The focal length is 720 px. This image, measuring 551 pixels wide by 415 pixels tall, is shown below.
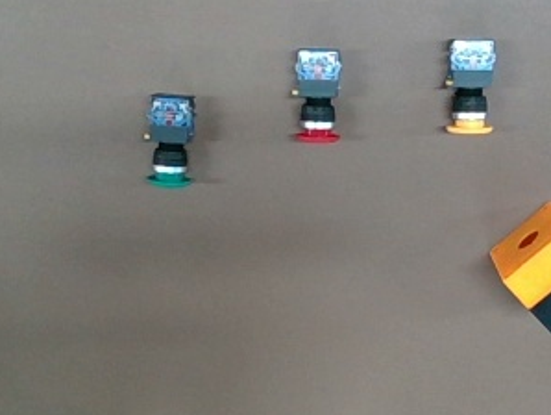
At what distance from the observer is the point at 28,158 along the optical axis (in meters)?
0.67

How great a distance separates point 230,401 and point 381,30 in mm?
380

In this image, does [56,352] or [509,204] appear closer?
[509,204]

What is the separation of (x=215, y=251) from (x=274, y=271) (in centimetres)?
5.7

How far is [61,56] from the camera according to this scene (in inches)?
25.08

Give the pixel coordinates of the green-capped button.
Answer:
(171, 138)

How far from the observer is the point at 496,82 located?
590 mm

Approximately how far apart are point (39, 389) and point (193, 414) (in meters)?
0.15

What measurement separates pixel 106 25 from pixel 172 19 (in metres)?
0.06

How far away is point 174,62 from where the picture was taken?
62.5cm

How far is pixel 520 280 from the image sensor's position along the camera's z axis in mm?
558

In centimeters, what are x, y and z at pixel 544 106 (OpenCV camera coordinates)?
(23.0, -8.6, 59.0)

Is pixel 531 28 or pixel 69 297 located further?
pixel 69 297

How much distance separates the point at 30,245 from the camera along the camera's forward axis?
69.0 centimetres

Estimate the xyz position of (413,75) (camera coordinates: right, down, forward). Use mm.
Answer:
(118, -113, 599)

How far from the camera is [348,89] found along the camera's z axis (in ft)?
2.00

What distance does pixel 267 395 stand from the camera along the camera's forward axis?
2.303 feet

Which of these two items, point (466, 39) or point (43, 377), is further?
point (43, 377)
